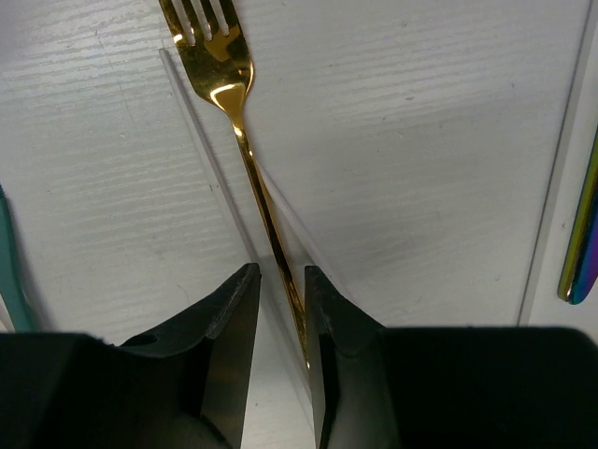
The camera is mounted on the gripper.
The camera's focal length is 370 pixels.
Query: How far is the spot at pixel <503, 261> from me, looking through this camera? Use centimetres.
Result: 16.1cm
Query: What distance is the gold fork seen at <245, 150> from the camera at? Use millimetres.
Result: 137mm
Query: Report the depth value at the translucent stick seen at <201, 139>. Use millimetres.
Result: 136mm
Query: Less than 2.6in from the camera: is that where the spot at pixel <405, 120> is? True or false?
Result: false
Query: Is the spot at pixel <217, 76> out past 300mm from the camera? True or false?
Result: false
